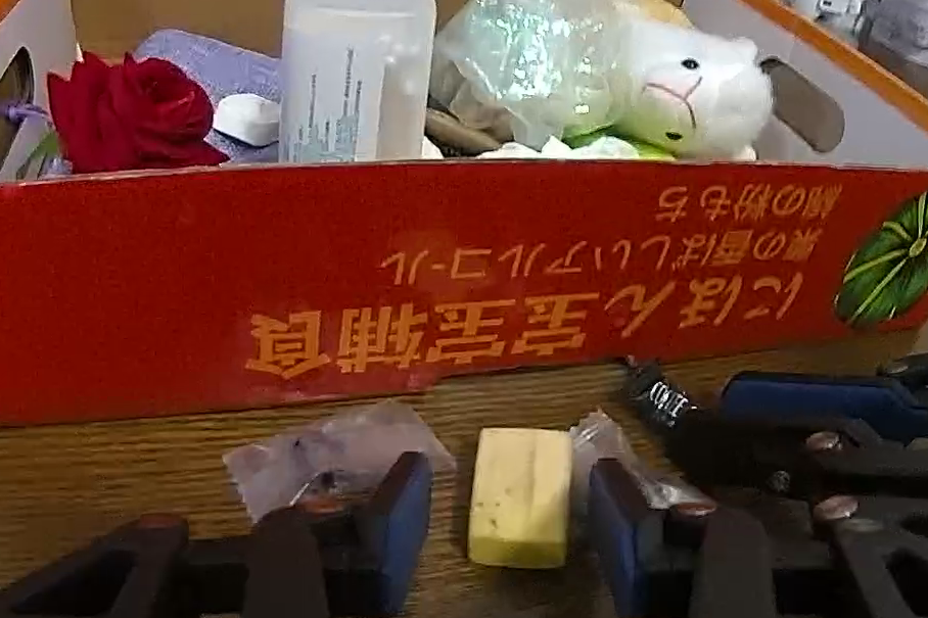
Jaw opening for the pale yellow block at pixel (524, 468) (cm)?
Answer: 2.1 centimeters
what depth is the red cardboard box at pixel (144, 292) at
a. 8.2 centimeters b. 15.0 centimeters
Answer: b. 15.0 centimeters
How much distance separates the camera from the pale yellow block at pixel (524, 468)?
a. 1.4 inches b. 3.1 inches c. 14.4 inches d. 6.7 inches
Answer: d. 6.7 inches
